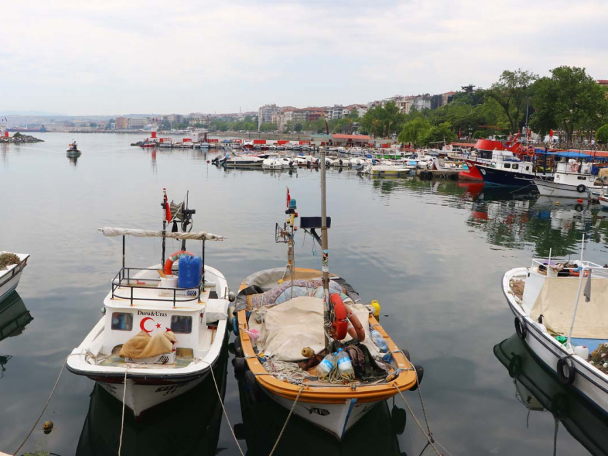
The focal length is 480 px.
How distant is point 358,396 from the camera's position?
9975 mm

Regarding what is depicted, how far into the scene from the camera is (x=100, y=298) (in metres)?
19.2

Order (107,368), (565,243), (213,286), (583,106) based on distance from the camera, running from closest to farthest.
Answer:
(107,368) < (213,286) < (565,243) < (583,106)

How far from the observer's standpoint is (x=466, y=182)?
231 feet

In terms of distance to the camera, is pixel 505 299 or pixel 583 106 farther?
pixel 583 106

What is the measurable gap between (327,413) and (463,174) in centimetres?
6876

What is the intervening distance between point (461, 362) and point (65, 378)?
11.8 m

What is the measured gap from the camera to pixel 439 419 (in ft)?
40.3

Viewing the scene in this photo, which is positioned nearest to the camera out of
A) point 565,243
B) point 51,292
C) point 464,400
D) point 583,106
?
point 464,400

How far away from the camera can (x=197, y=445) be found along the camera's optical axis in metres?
11.0

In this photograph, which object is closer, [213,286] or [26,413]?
[26,413]

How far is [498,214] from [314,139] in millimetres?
36080

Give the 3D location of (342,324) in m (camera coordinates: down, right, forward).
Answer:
(2.25, 0.89, 11.19)

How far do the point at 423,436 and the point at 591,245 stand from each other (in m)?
27.2

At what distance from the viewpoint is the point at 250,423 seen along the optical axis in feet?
39.2

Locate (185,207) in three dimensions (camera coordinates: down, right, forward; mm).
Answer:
(-735, -4259, 17100)

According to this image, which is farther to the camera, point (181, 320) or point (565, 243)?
point (565, 243)

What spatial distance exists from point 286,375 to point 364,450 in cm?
247

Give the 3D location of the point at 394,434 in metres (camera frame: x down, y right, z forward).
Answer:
(5.02, 2.19, 11.70)

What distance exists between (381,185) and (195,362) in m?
55.6

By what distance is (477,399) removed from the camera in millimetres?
13287

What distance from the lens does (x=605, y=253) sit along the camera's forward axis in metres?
30.7

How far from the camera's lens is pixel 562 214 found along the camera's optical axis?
4641cm
